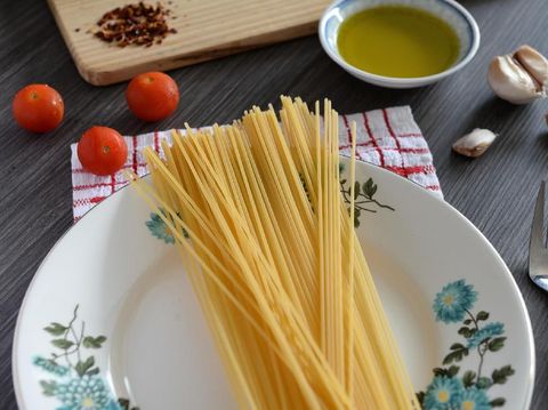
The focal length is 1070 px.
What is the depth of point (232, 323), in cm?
45.3
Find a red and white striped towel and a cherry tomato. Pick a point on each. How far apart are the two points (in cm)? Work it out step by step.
Red and white striped towel: at (372, 147), depth ≈ 57.3 cm
Cherry tomato: at (152, 96), depth ≈ 57.4 cm
Gap in the image plane ≈ 12.1 cm
Depth gap = 57.4 − 57.3 = 0.1 cm
Distance = √(gap in the image plane² + depth gap²) = √(12.1² + 0.1²) = 12.1 cm
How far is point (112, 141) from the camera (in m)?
0.547
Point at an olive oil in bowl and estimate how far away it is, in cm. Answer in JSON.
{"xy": [397, 42], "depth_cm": 61.4}
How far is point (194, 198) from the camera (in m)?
0.488
